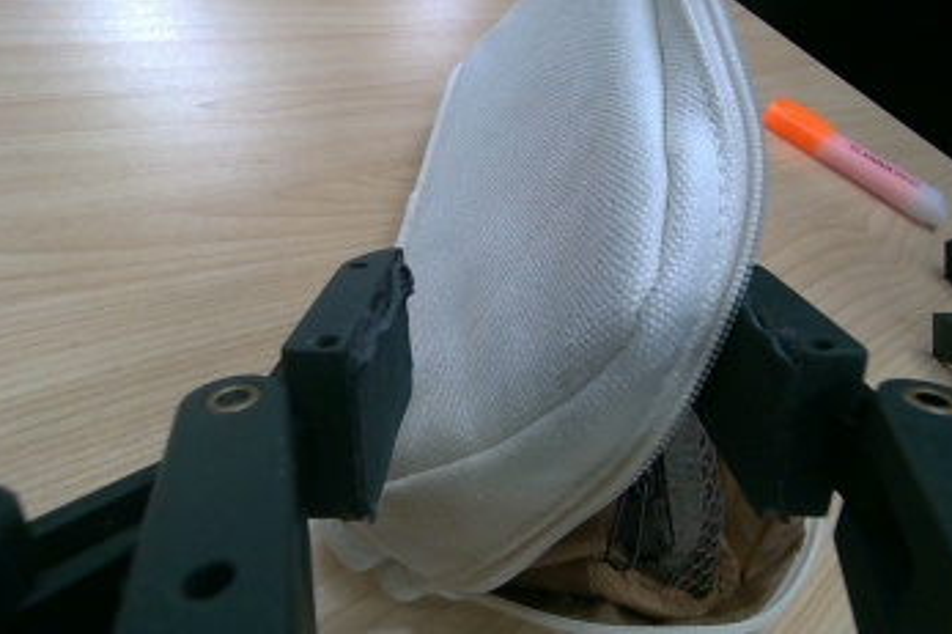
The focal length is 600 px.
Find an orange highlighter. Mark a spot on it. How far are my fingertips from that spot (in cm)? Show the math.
Where the fingertips would meet: at (563, 315), depth ≈ 11.2 cm
Orange highlighter: at (794, 122), depth ≈ 37.0 cm
Ahead = object depth - fingertip depth = 37.0 - 11.2 = 25.8 cm
Right of the fingertips ≈ 16.7 cm
Down from the fingertips ≈ -11.6 cm
Straight-line distance = √(ahead² + right² + down²) = √(25.8² + 16.7² + (-11.6)²) = 32.8 cm
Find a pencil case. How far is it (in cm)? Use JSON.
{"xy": [563, 514], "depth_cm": 9.3}
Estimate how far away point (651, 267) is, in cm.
8.4
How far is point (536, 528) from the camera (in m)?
0.095
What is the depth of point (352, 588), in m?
0.138
